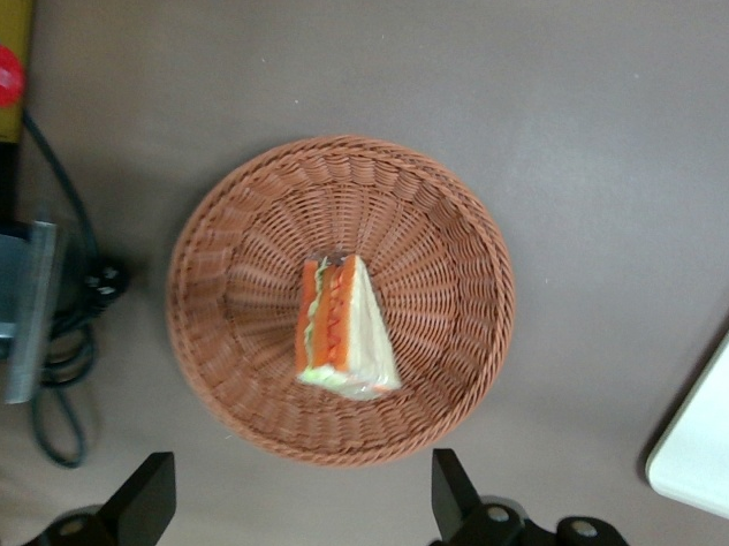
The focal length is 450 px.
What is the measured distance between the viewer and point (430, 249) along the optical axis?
1.329 feet

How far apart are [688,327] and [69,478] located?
658 mm

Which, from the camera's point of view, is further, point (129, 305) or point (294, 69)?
point (129, 305)

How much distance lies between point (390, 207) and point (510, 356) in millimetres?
196

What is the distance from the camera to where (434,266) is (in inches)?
16.05

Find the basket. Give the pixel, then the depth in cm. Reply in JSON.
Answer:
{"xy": [456, 287], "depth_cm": 41.9}

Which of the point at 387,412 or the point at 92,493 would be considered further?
the point at 92,493

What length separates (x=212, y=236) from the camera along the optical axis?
14.49 inches

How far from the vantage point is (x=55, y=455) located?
452 mm

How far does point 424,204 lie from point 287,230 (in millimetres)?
123

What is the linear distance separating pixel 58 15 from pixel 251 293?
0.893 feet

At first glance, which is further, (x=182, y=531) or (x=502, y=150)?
(x=182, y=531)

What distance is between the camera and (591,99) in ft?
1.299

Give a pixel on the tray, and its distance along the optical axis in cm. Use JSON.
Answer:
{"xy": [700, 447], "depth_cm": 47.9}

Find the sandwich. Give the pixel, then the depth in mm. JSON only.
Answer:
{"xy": [341, 330], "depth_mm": 322}

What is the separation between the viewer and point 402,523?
1.612 feet

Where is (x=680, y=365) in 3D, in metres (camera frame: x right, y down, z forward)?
(0.329, 0.097, 0.460)

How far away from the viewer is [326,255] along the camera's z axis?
0.394 metres

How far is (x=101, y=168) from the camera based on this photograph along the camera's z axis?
0.393m

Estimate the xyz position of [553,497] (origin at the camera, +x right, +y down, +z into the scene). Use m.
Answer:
(0.211, 0.250, 0.491)
